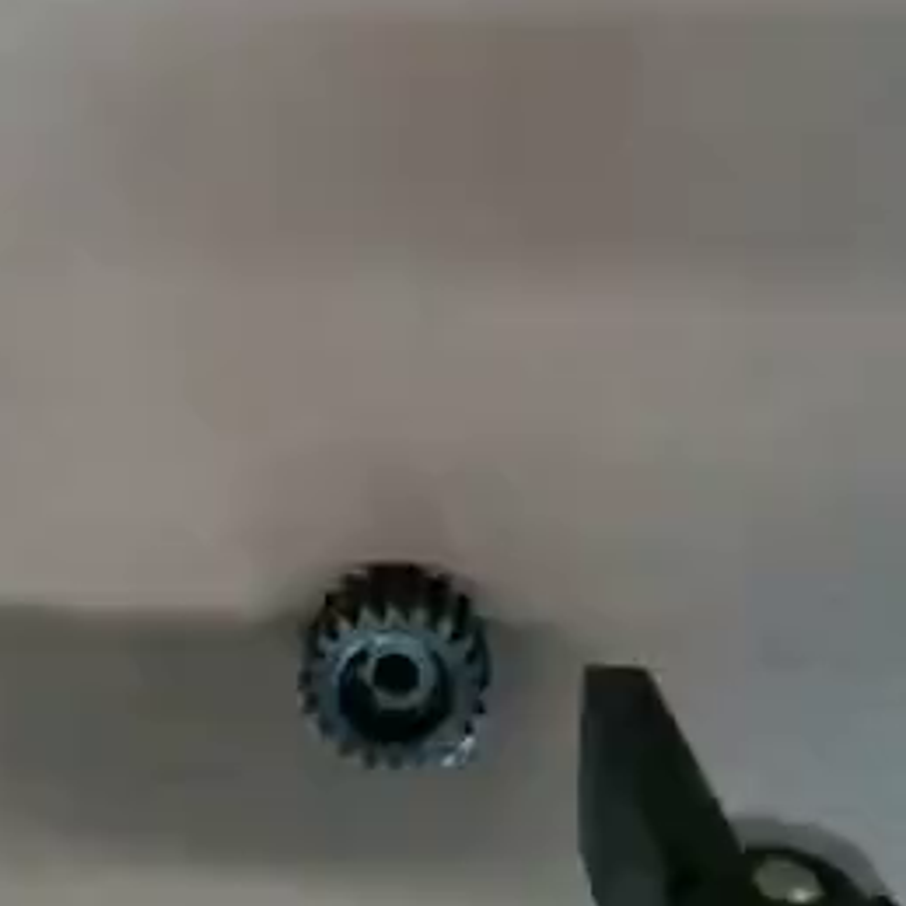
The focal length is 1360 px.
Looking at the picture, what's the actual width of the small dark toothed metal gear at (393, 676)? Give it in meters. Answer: About 0.021 meters across.
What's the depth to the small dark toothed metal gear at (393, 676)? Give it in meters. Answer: Close to 0.156 meters.
